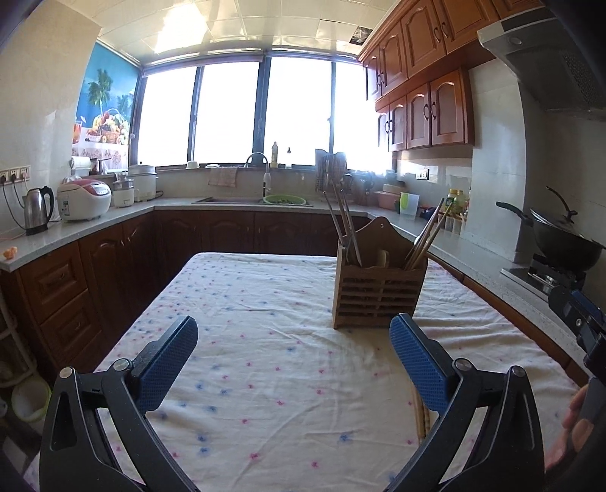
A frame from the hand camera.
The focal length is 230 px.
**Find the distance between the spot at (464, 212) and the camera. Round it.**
107 cm

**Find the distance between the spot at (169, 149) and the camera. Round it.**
192 cm

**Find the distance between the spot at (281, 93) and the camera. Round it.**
185 cm

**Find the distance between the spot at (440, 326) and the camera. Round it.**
36 cm

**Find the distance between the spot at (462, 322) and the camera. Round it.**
37 cm

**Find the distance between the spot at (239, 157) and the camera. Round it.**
201 cm

